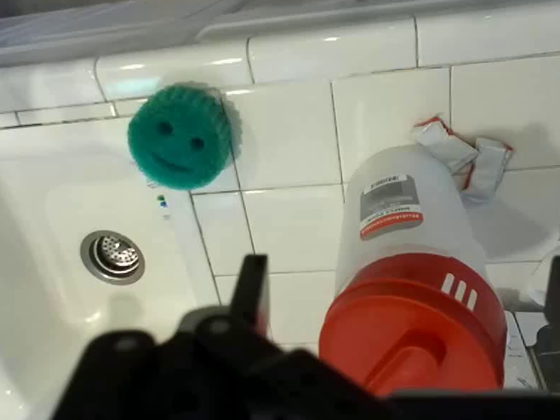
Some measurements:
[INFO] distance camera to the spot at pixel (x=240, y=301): 129 mm
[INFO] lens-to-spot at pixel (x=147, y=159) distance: 519 mm
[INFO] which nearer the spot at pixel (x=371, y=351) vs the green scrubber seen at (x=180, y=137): The spot at pixel (x=371, y=351)
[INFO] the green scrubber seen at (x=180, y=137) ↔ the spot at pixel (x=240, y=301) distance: 398 mm
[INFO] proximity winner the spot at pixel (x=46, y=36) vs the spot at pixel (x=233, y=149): The spot at pixel (x=233, y=149)
